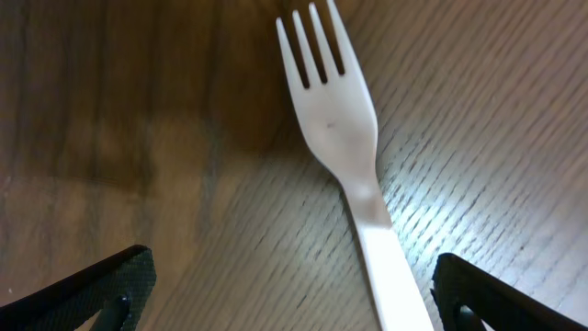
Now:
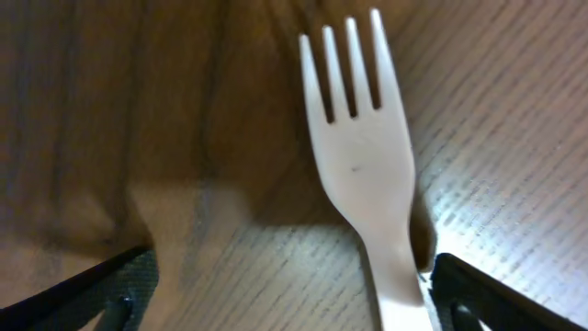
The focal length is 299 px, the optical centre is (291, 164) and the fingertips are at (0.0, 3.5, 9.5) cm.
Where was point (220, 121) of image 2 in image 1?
[221, 93]
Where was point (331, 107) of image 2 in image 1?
[305, 75]
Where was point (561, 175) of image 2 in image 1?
[499, 121]
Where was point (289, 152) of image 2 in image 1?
[277, 115]
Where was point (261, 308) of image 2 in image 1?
[264, 252]
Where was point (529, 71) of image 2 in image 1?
[460, 38]
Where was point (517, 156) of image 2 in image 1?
[461, 108]
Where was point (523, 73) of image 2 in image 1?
[456, 39]
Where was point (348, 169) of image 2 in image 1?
[324, 126]
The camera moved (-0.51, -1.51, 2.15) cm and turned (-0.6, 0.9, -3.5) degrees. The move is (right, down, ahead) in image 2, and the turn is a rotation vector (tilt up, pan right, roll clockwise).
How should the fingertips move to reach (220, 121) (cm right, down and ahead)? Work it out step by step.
Same point in image 1: (221, 93)
Lens distortion: small
Without the rotation = (221, 93) rotated by (0.6, -0.9, 3.5) degrees = (220, 85)
Parallax in y = 85 − 121 = -36 px
Pixels from centre = 85 − 164 = -79 px
Depth = (focal length × move down − pixels from centre × move ahead) ÷ parallax = (299 × (-1.51) − (-79) × 2.15) ÷ (-36) = (-451.49 − (-169.85)) ÷ (-36) = -281.64 ÷ (-36) = 7.8 cm
Right of the camera = (x − centre x) × depth ÷ focal length = (220 − 291) × 7.8 ÷ 299 = -1.9 cm
Down from the camera = (y − centre y) × depth ÷ focal length = (121 − 164) × 7.8 ÷ 299 = -1.1 cm
Offset = (right, down, depth) − fingertips = (-1.9, -1.1, 7.8) − (0.0, 3.5, 9.5) = (-1.9, -4.6, -1.7) cm
Between the fingers? no
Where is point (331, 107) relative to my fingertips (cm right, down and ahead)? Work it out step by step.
Same point in image 1: (305, 75)
Lens distortion: small
Without the rotation = (305, 75) rotated by (0.6, -0.9, 3.5) degrees = (306, 73)
Parallax in y = 73 − 107 = -34 px
Pixels from centre = 73 − 164 = -91 px
Depth = (focal length × move down − pixels from centre × move ahead) ÷ parallax = (299 × (-1.51) − (-91) × 2.15) ÷ (-34) = (-451.49 − (-195.65)) ÷ (-34) = -255.84 ÷ (-34) = 7.5 cm
Right of the camera = (x − centre x) × depth ÷ focal length = (331 − 291) × 7.5 ÷ 299 = 1.0 cm
Down from the camera = (y − centre y) × depth ÷ focal length = (107 − 164) × 7.5 ÷ 299 = -1.4 cm
Offset = (right, down, depth) − fingertips = (1.0, -1.4, 7.5) − (0.0, 3.5, 9.5) = (1.0, -4.9, -2.0) cm
Between the fingers? no
